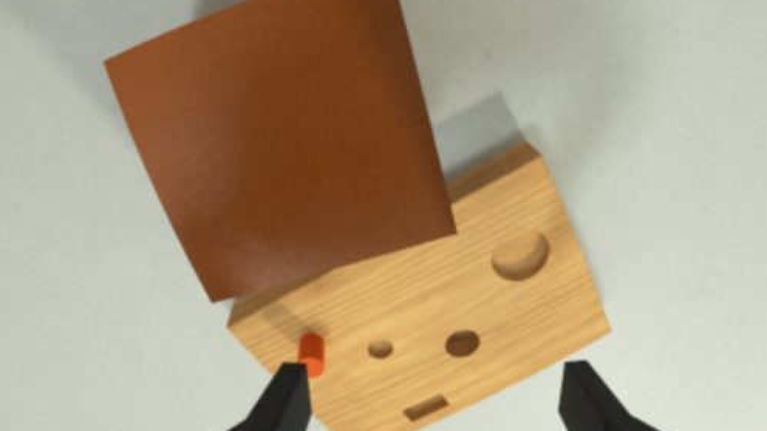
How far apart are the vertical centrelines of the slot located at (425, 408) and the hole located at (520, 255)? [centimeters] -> 7.7 centimetres
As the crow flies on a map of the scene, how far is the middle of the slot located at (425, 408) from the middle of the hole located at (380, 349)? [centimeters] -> 3.8 centimetres
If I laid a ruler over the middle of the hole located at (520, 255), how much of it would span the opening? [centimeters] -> 2.1 centimetres
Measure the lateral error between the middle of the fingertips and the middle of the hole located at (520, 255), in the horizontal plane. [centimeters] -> 4.0 centimetres
